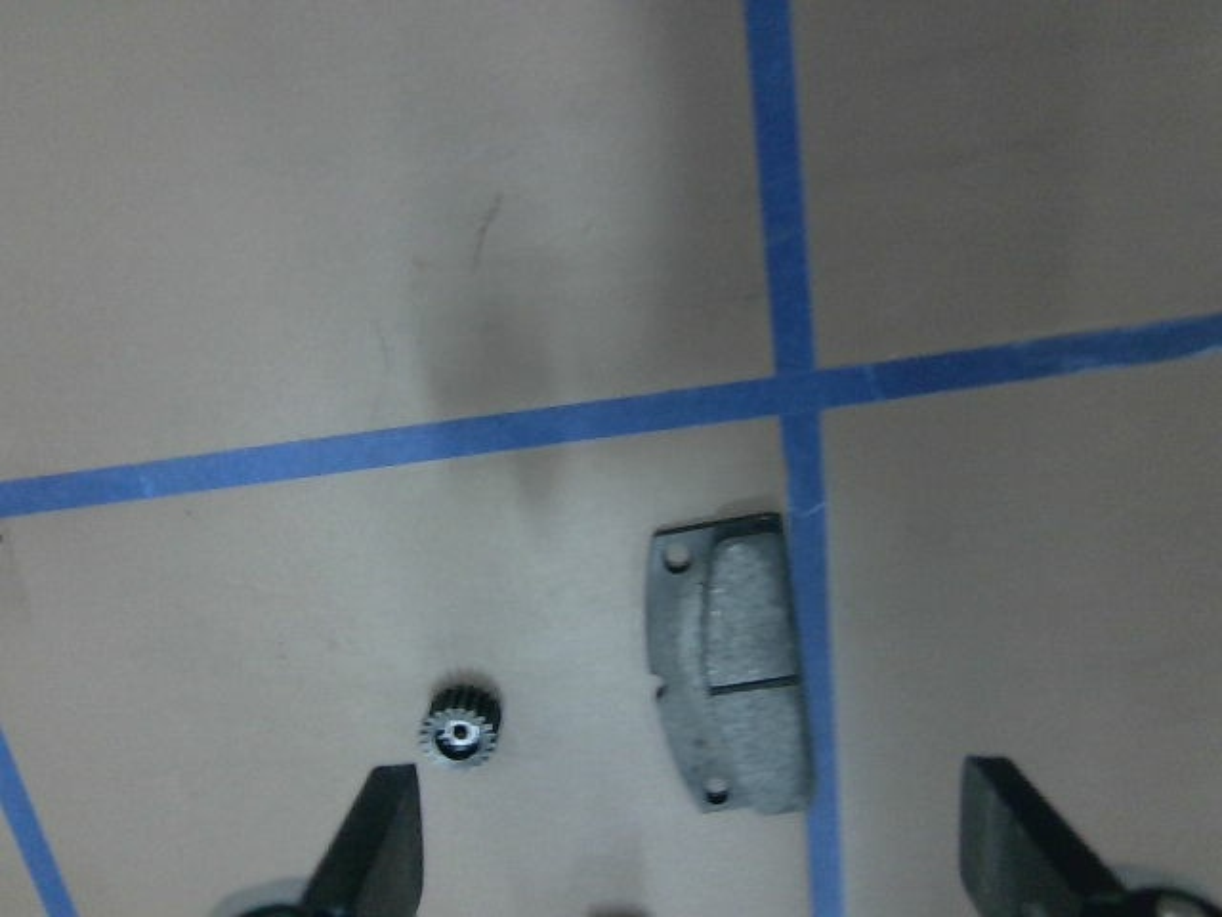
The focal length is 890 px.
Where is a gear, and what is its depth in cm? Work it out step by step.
Pixel: (461, 726)
Edges: (448, 767), (474, 687)
Size in pixels = √((474 − 448)² + (767 − 687)²) = 84 px
True size ≈ 2.3 cm
Depth = focal length × true size ÷ size in pixels = 890 × 2.3 ÷ 84 = 24.4 cm
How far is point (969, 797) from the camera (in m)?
0.142
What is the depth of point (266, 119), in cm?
20.4
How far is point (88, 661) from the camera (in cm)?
25.1
